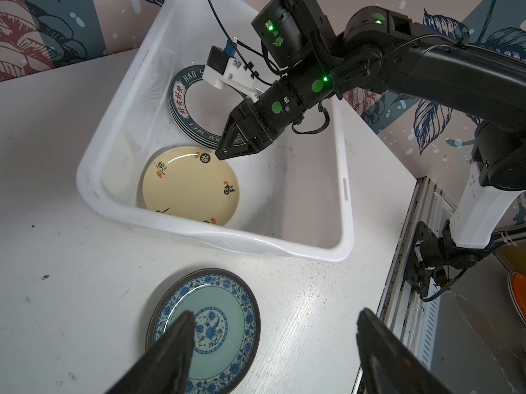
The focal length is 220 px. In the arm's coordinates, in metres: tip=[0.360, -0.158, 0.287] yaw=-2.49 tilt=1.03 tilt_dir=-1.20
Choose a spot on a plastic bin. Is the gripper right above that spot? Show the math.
Plastic bin: pixel (293, 214)
Going straight down, the gripper lands at: (192, 323)
Gap right in the image: about 0.156 m
Gap up in the image: about 0.172 m
Image right, in the arm's axes = (cos(yaw), sin(yaw)) = (cos(-2.49), sin(-2.49)) = (-0.795, -0.606)
Image up, in the arm's axes = (-sin(yaw), cos(yaw)) = (0.606, -0.795)
Move = gap right * image right + gap up * image up = 0.156 * (-0.795, -0.606) + 0.172 * (0.606, -0.795) = (-0.020, -0.231) m
Target = tip + move = (0.360, -0.158) + (-0.020, -0.231) = (0.340, -0.389) m
Length of the move = sqrt((-0.020)^2 + (-0.231)^2) = 0.232 m
Lined up (within 0.02 m)? 0.232 >= 0.02, so no
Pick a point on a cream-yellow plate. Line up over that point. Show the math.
Cream-yellow plate: pixel (190, 182)
Going straight down, the gripper lands at: (192, 323)
Gap right in the image: about -0.037 m
Gap up in the image: about 0.198 m
Image right, in the arm's axes = (cos(yaw), sin(yaw)) = (cos(-2.49), sin(-2.49)) = (-0.795, -0.606)
Image up, in the arm's axes = (-sin(yaw), cos(yaw)) = (0.606, -0.795)
Move = gap right * image right + gap up * image up = -0.037 * (-0.795, -0.606) + 0.198 * (0.606, -0.795) = (0.149, -0.135) m
Target = tip + move = (0.360, -0.158) + (0.149, -0.135) = (0.509, -0.293) m
Length of the move = sqrt(0.149^2 + (-0.135)^2) = 0.201 m
Lined up to begin with (within 0.02 m)? 0.201 >= 0.02, so no
